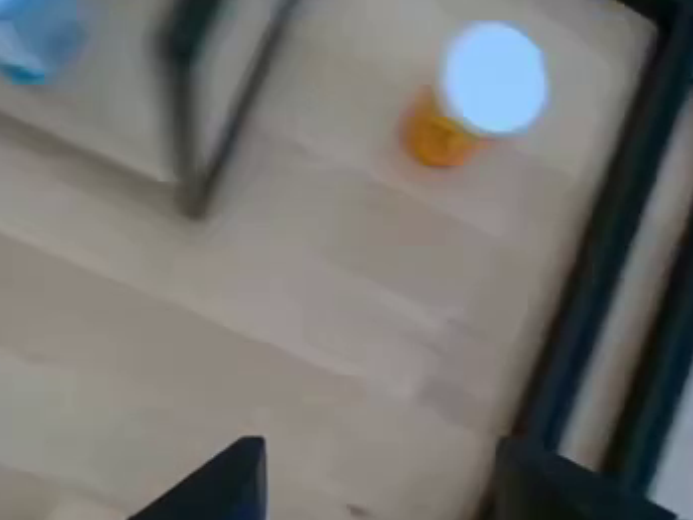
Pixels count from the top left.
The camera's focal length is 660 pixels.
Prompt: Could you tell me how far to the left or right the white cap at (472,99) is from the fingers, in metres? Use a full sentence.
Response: The lateral offset of the white cap at (472,99) from the gripper fingertips is 0.043 metres right.

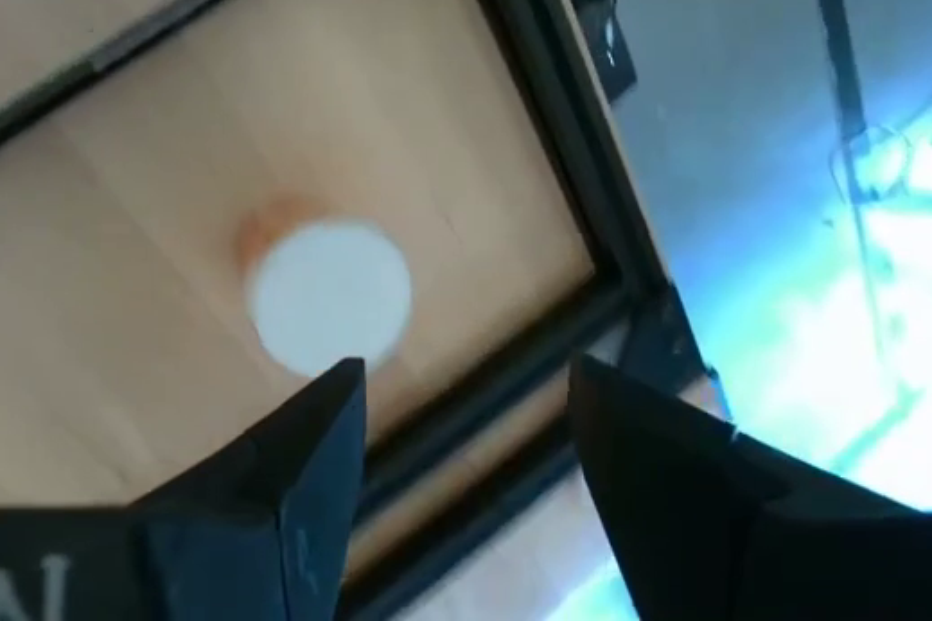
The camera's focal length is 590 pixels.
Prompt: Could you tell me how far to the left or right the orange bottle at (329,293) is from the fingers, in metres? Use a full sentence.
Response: The lateral offset of the orange bottle at (329,293) from the gripper fingertips is 0.031 metres left.

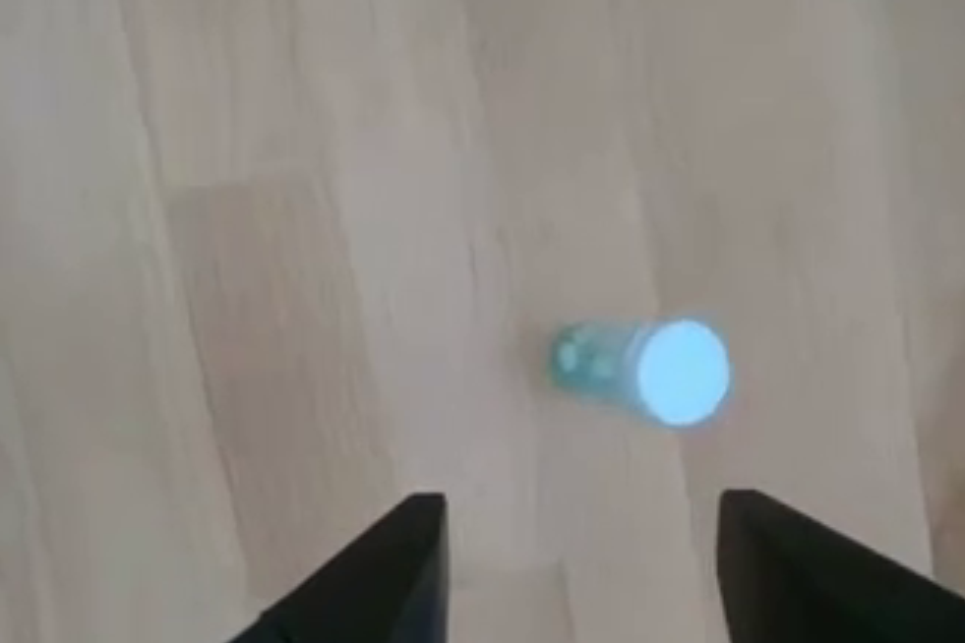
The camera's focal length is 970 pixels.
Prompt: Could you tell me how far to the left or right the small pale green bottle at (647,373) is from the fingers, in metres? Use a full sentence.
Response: The lateral offset of the small pale green bottle at (647,373) from the gripper fingertips is 0.029 metres right.

